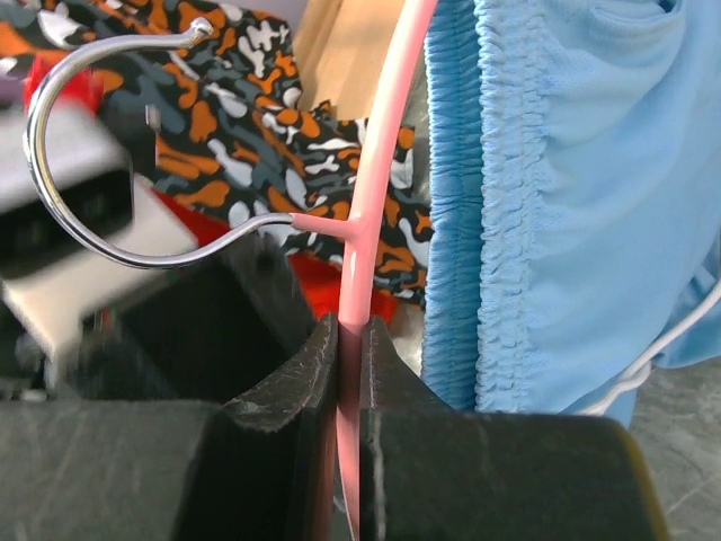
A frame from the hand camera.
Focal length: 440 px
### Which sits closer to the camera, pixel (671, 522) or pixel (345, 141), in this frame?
Pixel (671, 522).

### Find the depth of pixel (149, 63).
33.1 centimeters.

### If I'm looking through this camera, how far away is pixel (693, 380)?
32.7 centimeters.

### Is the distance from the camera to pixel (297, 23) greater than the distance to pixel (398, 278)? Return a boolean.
True

